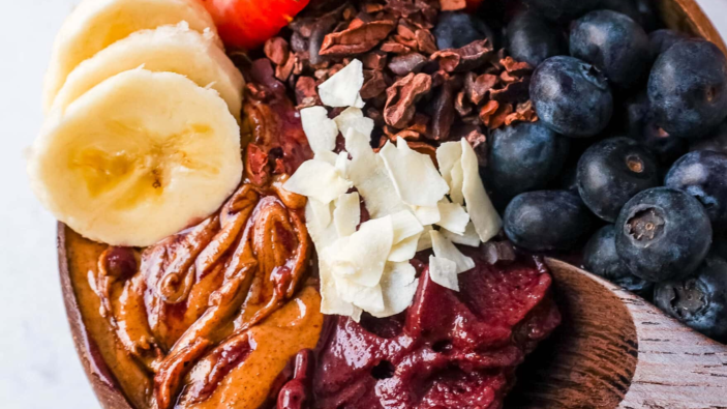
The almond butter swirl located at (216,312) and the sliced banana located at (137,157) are 3.2cm apart.
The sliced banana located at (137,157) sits 28.9cm from the camera.
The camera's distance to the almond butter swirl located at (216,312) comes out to 28.1cm.
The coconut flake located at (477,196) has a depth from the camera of 28.3cm.
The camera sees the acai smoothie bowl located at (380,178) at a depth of 28.4cm.
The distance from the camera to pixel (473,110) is 28.8cm.
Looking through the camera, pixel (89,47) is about 28.8cm away.
